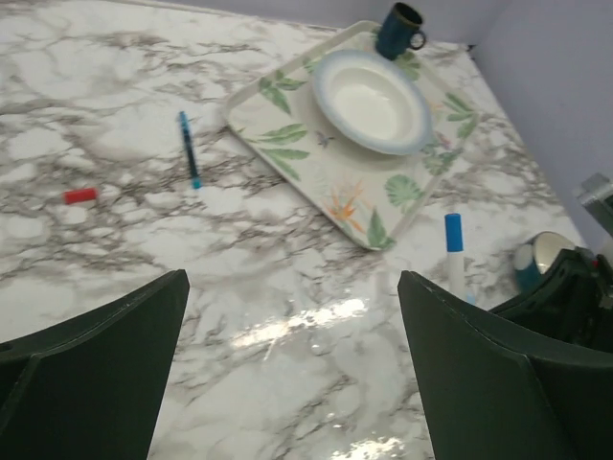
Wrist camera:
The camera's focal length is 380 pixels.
Question: If the red cap at column 86, row 194 were removed, would the number of items to the right of the gripper, from the camera's view, go down?
Answer: no

Question: To drag the red cap at column 86, row 194 away from the light blue pen at column 196, row 182, should I pull it rightward in the picture?
Answer: no

Question: Where, left or right, would the light blue pen at column 196, row 182 be in a left-right mirrored copy of the picture?
Answer: right

Question: To grab the white pen at column 452, row 219, should the operator jog the gripper to the right or left, as seen in the camera image?
Answer: right

